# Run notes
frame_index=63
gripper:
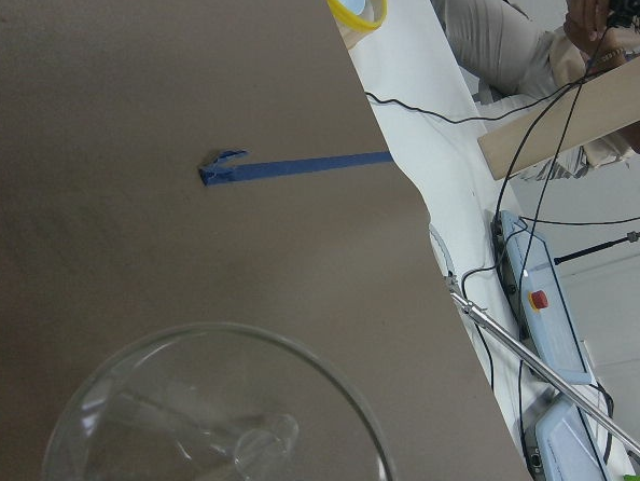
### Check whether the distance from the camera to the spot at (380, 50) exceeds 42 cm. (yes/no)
Yes

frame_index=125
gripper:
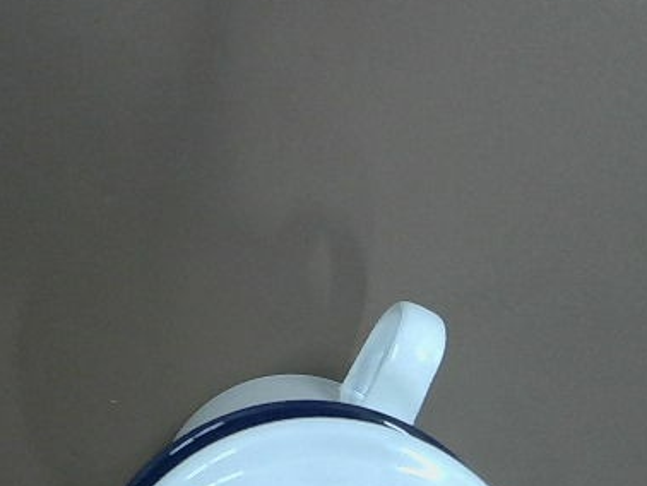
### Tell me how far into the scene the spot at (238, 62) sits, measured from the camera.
Its depth is about 29.2 cm.

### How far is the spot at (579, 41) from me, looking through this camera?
The camera is 30.1 cm from the spot at (579, 41).

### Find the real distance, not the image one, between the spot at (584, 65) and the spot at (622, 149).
Looks like 3.4 cm.

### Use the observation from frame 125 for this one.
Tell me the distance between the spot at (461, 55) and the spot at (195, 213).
It's about 11.3 cm.

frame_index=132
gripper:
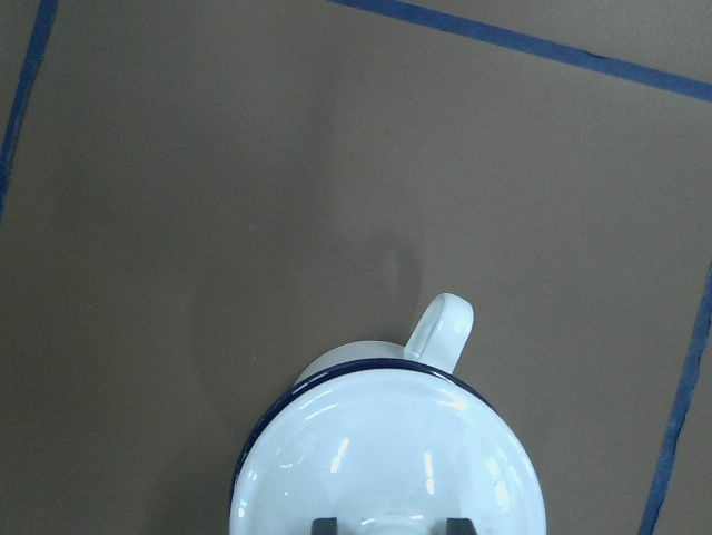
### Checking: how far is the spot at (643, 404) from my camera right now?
Somewhere near 29.1 cm.

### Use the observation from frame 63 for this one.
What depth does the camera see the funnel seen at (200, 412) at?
Depth: 22.2 cm.

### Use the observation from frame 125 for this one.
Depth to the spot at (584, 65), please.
30.1 cm, roughly.

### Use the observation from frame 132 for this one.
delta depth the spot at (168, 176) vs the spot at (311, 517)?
That's about 11.6 cm.

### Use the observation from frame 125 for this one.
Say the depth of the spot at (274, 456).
17.1 cm or so.

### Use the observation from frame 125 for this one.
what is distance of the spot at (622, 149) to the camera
Roughly 30.1 cm.

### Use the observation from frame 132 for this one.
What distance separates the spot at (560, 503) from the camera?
Looks like 29.2 cm.

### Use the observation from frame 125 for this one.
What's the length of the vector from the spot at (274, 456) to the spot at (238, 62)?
Approximately 16.7 cm.

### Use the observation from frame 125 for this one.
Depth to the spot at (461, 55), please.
Looks like 29.8 cm.

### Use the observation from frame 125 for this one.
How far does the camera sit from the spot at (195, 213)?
29.0 cm, roughly.

